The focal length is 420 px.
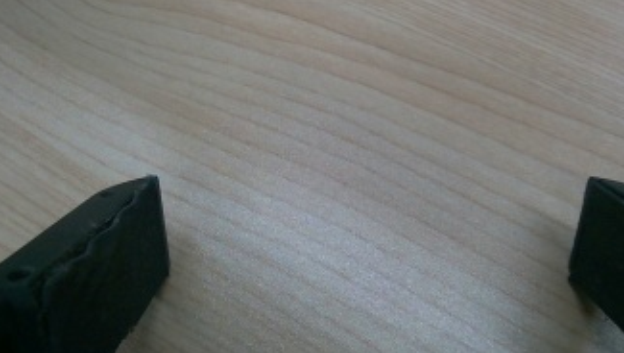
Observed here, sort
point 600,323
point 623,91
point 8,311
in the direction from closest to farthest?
point 8,311 → point 600,323 → point 623,91

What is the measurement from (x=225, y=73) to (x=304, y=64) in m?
0.023

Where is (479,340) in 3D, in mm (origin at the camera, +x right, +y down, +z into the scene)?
(36, 35, 88)

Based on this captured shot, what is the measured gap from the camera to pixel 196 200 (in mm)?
106

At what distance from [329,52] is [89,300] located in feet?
0.296

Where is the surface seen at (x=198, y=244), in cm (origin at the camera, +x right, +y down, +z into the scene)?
(-2.7, 1.6, 10.1)

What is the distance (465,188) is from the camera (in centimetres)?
10.3

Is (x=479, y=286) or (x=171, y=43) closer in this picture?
(x=479, y=286)

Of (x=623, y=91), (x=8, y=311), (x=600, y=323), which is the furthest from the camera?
(x=623, y=91)

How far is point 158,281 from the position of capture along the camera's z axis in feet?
0.304

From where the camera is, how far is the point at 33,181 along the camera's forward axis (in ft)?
0.361

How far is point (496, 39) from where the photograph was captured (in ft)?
0.403

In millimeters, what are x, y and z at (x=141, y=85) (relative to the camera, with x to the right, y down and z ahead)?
(-49, -26, 122)

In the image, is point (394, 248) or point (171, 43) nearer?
point (394, 248)

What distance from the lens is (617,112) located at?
110mm

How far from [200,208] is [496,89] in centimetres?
8.7

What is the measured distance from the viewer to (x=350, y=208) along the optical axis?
0.103 m

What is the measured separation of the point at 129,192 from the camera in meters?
0.077

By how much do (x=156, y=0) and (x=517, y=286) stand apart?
13.4cm

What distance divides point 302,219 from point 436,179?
0.116ft

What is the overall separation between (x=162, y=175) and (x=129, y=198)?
0.035m

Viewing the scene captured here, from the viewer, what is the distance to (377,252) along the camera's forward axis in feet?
0.320
